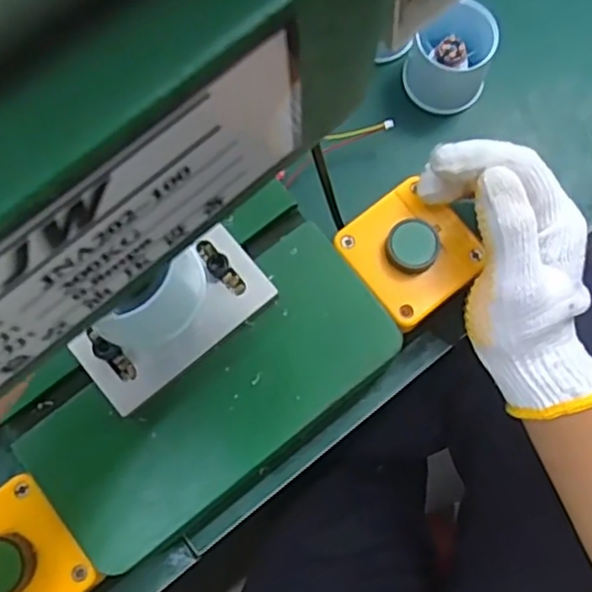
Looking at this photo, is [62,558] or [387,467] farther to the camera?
[387,467]

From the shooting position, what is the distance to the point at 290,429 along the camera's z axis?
34.5cm

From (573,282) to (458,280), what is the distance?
0.198ft

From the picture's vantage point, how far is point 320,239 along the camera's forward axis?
0.37m

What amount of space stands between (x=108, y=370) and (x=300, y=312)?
101mm

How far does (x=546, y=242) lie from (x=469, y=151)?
0.06 meters

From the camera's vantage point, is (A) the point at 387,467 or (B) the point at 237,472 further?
(A) the point at 387,467

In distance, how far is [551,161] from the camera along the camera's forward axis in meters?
0.44

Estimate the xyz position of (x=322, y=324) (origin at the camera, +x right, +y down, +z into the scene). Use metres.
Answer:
(0.014, 0.015, 0.355)

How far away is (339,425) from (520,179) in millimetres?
180

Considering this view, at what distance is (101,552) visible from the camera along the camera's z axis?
336 mm

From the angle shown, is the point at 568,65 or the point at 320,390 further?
the point at 568,65

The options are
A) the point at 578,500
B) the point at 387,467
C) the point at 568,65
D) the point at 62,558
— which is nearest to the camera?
the point at 62,558

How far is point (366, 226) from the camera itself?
375 millimetres

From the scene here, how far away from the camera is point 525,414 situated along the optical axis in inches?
15.04

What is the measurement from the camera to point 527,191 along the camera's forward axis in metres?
0.32

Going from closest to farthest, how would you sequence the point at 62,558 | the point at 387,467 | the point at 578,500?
the point at 62,558, the point at 578,500, the point at 387,467

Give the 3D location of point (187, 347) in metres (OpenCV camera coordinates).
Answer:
(-0.055, 0.026, 0.350)

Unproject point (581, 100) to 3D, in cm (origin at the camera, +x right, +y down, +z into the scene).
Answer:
(19.8, -13.6, 45.3)

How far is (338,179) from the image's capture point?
0.42 meters

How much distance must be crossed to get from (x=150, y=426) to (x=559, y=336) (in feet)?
0.72

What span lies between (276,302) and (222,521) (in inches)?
5.48

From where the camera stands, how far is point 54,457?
1.133 feet
